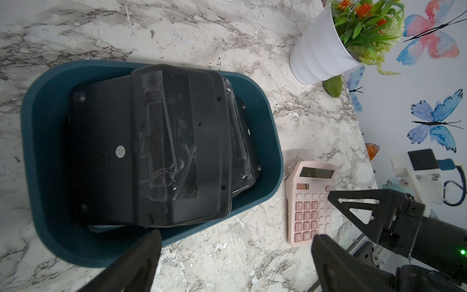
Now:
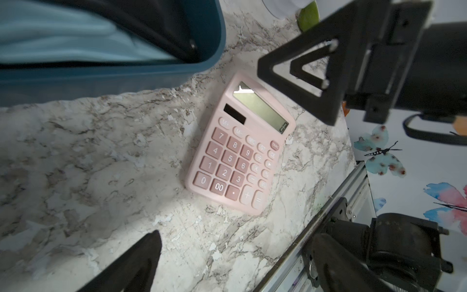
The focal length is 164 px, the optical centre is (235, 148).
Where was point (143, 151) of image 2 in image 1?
hidden
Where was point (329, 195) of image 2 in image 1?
[354, 238]
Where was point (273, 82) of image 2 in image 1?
moved
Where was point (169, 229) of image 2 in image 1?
[224, 254]
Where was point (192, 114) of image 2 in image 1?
hidden
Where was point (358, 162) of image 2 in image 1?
hidden
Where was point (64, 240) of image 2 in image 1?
[169, 254]
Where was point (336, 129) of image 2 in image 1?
[360, 174]
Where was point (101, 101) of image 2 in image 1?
hidden
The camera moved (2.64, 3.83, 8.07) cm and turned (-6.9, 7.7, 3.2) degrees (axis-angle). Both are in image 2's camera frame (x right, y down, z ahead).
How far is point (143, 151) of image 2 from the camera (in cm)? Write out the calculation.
Match in image 1: hidden, so can't triangulate
Estimated depth ≈ 16.3 cm
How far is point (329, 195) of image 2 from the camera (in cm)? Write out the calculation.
Match in image 1: (354, 238)
Lens distortion: small, but non-square pixels can throw off triangulation
Estimated depth ≈ 37.8 cm
